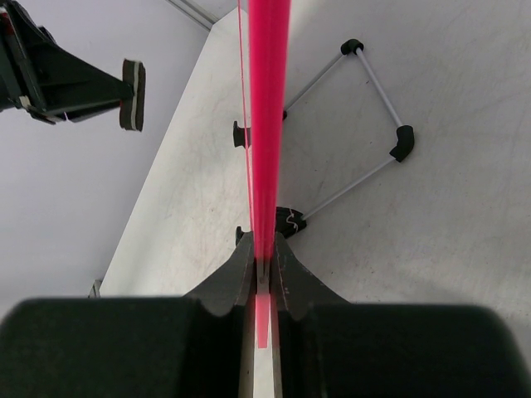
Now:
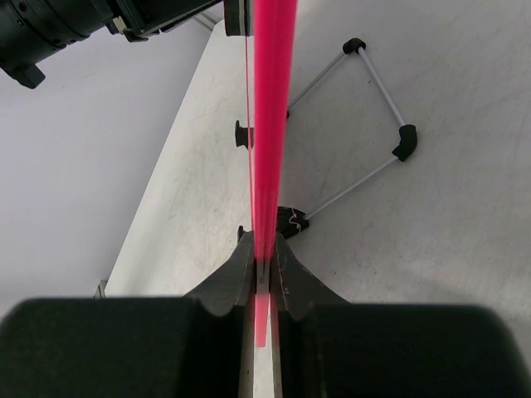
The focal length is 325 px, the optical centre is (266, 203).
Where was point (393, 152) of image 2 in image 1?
[391, 153]
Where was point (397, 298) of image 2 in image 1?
[394, 298]
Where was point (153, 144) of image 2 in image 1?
[149, 143]
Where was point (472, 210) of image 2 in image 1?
[469, 210]
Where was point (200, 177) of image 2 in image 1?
[197, 176]
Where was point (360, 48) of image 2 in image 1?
[358, 49]
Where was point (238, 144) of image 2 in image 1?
[236, 144]
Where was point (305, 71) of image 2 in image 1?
[303, 72]
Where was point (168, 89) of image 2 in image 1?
[165, 88]
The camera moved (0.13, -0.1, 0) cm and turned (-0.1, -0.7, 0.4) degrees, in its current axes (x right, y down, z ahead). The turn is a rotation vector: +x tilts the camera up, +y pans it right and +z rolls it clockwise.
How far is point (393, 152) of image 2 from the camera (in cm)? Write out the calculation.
Match in image 1: (391, 153)
Lens distortion: small
With the camera's turn undone = (391, 153) rotated by (0.1, 0.7, -0.4) degrees = (395, 151)
Shift in x = 395 - 393 = 2 px, too small to triangulate
Depth ≈ 21.7 cm
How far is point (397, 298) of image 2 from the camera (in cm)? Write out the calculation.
Match in image 1: (394, 298)
Lens distortion: small
With the camera's turn undone = (394, 298) rotated by (0.1, 0.7, -0.4) degrees = (399, 297)
Shift in x = 399 - 397 = 2 px, too small to triangulate
Depth ≈ 19.1 cm
